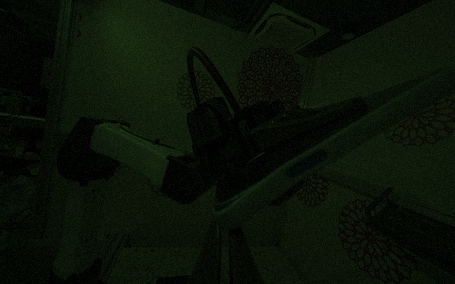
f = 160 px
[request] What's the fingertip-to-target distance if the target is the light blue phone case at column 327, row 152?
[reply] 6.9 cm.
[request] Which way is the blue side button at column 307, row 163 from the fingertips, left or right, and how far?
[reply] 4.1 cm to the right.
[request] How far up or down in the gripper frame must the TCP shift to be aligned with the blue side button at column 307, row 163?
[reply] 4.2 cm up.
